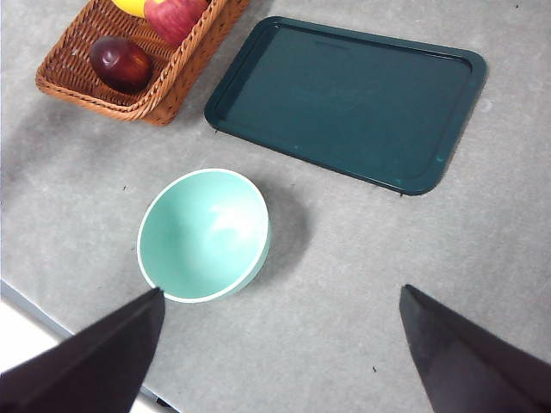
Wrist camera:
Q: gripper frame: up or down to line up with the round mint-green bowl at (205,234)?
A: down
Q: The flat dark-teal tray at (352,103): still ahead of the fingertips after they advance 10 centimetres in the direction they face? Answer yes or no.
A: Yes
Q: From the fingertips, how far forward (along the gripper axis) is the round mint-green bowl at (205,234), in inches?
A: 9.8
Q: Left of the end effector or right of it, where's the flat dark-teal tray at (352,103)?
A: right
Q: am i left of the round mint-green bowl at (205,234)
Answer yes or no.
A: No
